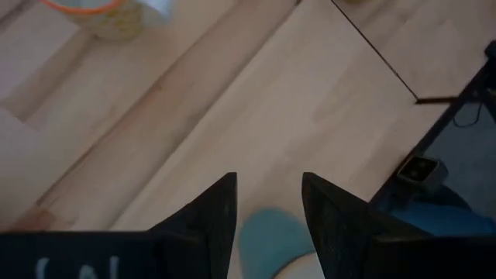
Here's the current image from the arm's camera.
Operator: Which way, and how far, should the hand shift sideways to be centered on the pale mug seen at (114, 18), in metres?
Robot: 0.124 left
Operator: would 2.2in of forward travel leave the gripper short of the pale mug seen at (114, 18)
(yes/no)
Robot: Yes.
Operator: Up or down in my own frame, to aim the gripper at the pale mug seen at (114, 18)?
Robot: up
